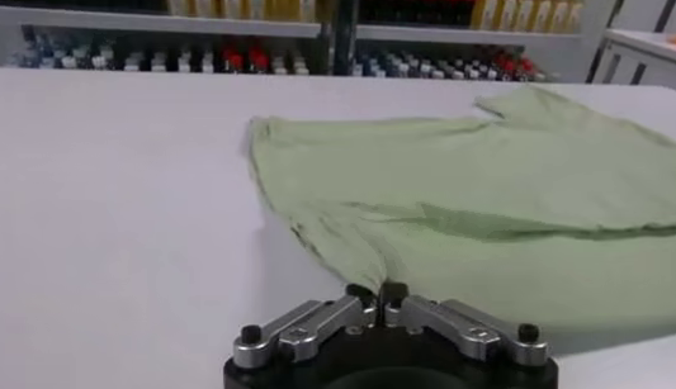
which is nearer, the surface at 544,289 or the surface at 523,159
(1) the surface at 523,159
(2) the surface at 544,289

(2) the surface at 544,289

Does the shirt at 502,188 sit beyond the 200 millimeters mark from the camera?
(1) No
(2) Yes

(2) Yes

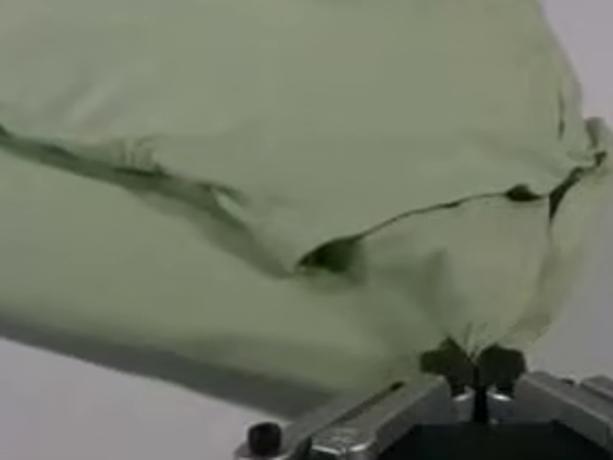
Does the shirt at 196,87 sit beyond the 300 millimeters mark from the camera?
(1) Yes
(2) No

(1) Yes

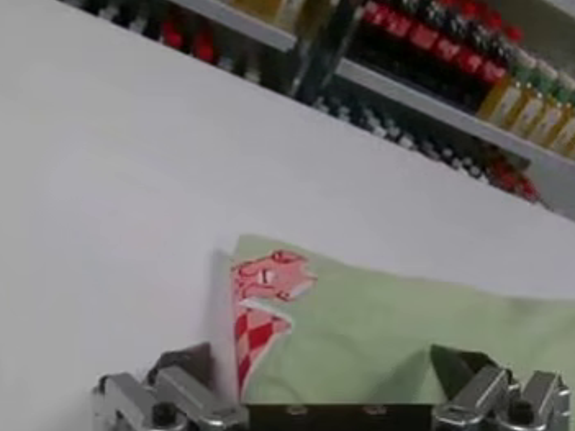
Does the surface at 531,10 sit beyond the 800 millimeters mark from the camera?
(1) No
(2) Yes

(2) Yes

